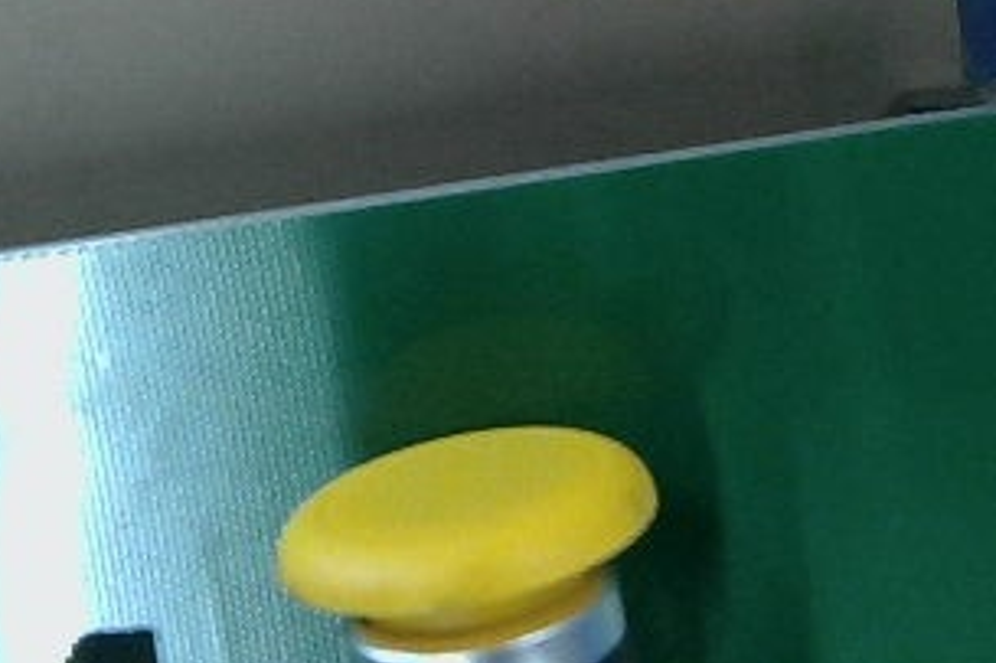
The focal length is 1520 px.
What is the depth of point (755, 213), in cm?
17.5
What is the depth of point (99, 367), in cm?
18.3
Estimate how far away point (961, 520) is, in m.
0.173
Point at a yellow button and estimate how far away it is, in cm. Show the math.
Pixel: (478, 533)
Endpoints: (282, 576), (653, 501)
Size in pixels = sqrt((653 - 282)**2 + (576 - 501)**2) = 379 px
Real size ~ 4.1 cm
Distance from the camera = focal length * real size / size in pixels = 1520 * 4.1 / 379 = 16.4 cm
